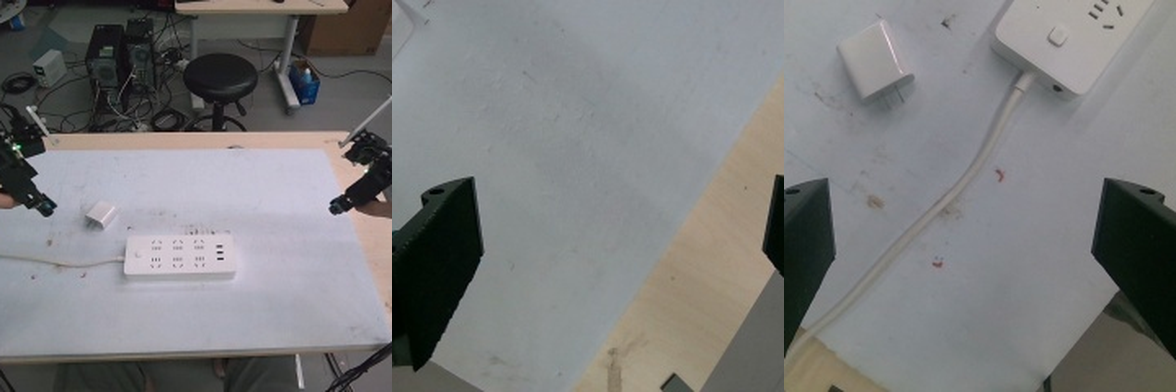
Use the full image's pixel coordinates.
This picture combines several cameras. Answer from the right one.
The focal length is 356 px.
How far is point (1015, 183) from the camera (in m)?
0.31
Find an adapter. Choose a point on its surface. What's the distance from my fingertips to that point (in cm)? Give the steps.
Where the fingertips would meet: at (962, 219), depth: about 11.4 cm
Adapter: at (876, 61), depth: about 27.8 cm
Ahead = object depth - fingertip depth = 27.8 - 11.4 = 16.4 cm
Right of the fingertips: about -5.4 cm
Down from the fingertips: about -11.3 cm
Total distance = sqrt(ahead^2 + right^2 + down^2) = sqrt(16.4^2 + (-5.4)^2 + (-11.3)^2) = 20.6 cm
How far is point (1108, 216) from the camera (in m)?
0.11
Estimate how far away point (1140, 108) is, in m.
0.29
